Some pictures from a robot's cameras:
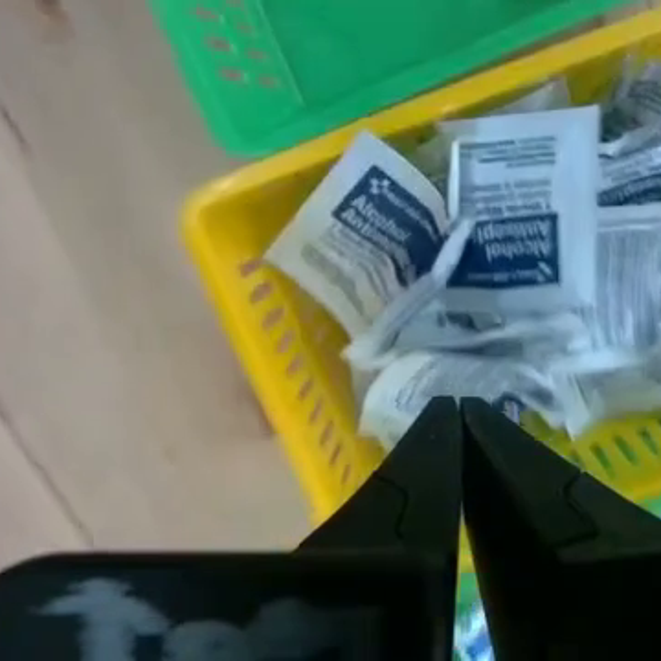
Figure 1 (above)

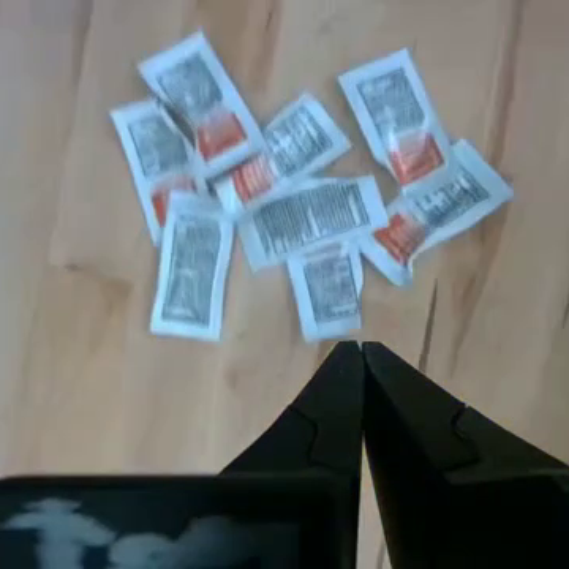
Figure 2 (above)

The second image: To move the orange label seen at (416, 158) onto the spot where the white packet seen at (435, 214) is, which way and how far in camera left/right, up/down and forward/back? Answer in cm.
right by 0.8, down by 2.4, back by 0.1
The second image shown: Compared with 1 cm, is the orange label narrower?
no
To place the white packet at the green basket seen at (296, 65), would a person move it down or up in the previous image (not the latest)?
up
